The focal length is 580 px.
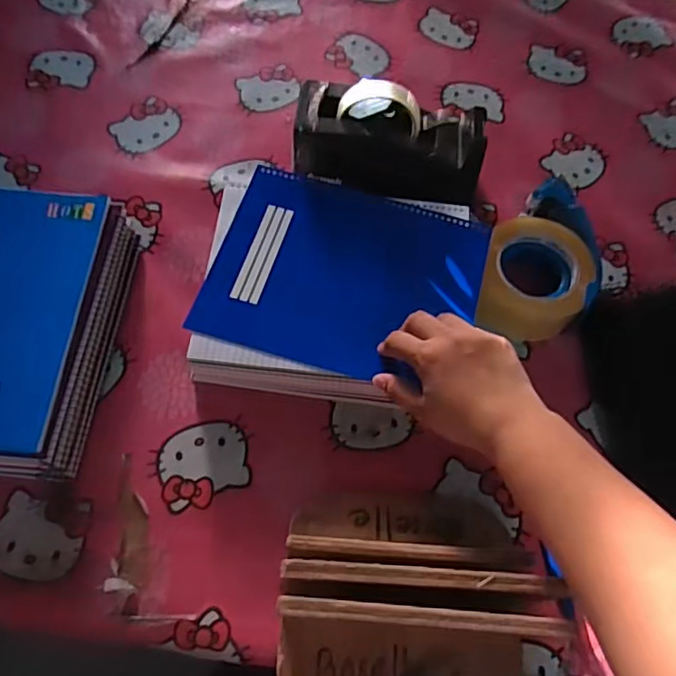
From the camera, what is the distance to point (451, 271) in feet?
1.790

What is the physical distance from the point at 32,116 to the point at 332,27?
15.30 inches

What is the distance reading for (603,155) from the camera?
68.9cm

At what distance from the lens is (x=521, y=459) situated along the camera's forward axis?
36.7 centimetres

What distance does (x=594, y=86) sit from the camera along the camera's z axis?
73.7cm

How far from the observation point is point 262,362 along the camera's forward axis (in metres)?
0.504

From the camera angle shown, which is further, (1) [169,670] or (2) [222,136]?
(2) [222,136]

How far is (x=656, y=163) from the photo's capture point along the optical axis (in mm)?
690

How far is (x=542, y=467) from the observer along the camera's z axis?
354mm

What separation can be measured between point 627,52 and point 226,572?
31.48 inches

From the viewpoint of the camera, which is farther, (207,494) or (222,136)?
(222,136)

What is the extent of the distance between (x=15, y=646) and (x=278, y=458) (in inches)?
9.56

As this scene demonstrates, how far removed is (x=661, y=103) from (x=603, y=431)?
454 mm

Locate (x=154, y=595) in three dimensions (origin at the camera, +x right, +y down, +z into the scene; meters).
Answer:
(-0.145, 0.204, 0.457)

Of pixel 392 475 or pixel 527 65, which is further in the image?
pixel 527 65

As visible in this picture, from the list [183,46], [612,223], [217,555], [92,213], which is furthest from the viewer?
[183,46]

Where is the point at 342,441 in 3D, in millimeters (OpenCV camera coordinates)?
(4, 93, 522)

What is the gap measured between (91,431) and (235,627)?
0.688 ft

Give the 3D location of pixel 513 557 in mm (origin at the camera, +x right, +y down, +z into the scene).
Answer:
(132, 165, 432)

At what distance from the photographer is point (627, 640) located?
0.288 meters

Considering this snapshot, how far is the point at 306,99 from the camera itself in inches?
22.77

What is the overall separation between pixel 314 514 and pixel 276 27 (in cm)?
61.9

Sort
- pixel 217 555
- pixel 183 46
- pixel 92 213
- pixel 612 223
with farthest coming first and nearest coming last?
pixel 183 46 > pixel 612 223 > pixel 92 213 > pixel 217 555
